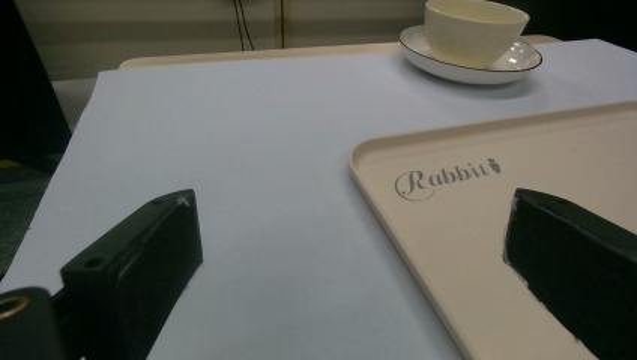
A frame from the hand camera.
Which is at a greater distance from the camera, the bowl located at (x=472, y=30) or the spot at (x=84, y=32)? Of the bowl located at (x=472, y=30) and the spot at (x=84, y=32), the one with the larger depth is the spot at (x=84, y=32).
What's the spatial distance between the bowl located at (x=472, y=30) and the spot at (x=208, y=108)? Taking depth into account, the bowl located at (x=472, y=30) and the spot at (x=208, y=108) are 30.3 cm apart.
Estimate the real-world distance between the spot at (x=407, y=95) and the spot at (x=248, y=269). The distance of the spot at (x=407, y=95) from the spot at (x=248, y=269) is about 27.9 cm.
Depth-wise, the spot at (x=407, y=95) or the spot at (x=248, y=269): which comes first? Depth-wise, of the spot at (x=407, y=95) and the spot at (x=248, y=269), the nearer is the spot at (x=248, y=269).
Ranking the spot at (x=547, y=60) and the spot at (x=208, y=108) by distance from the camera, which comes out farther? In terms of distance to the camera, between the spot at (x=547, y=60) and the spot at (x=208, y=108) the larger belongs to the spot at (x=547, y=60).
